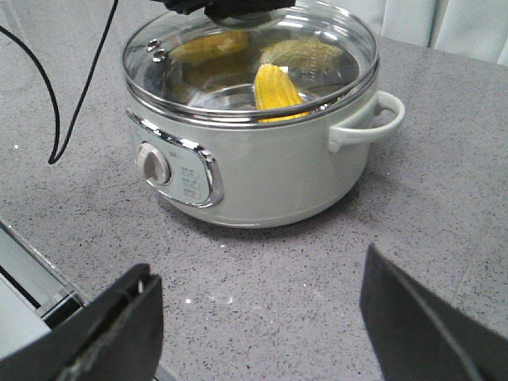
For this image, determine the depth of the corn at x=275, y=91. Use centimetres. Number only.
40.4
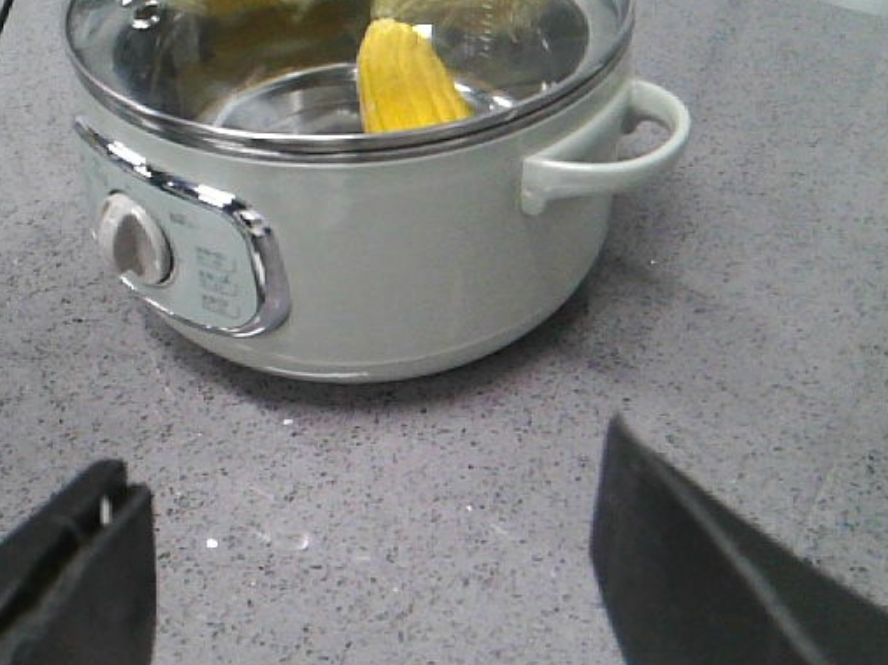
For this image, determine the depth of the corn at x=404, y=83. Use centimetres. Number only.
40.4
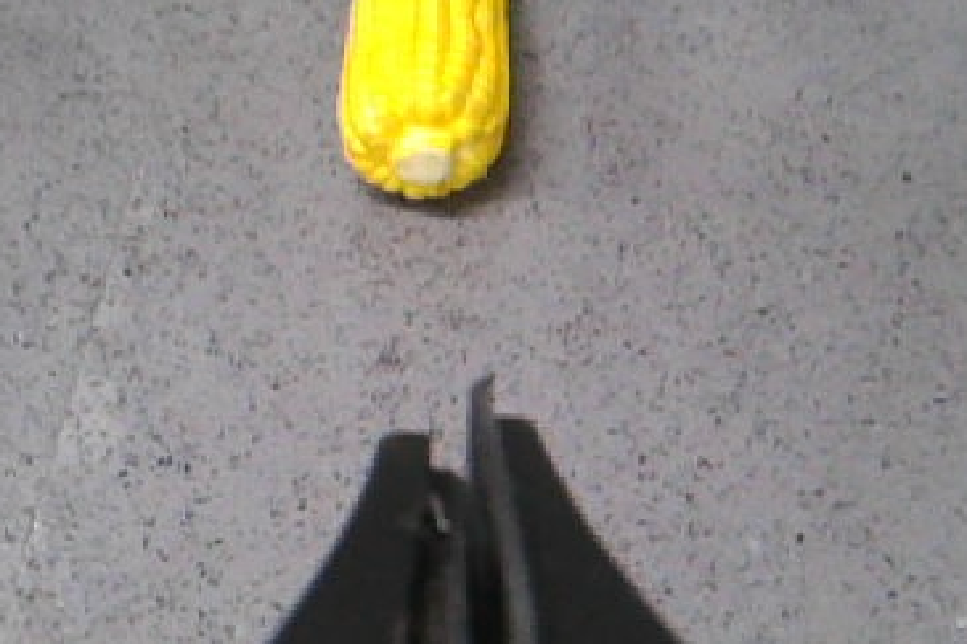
For this image, determine the depth of the corn. Use centimetres. Number only.
36.9
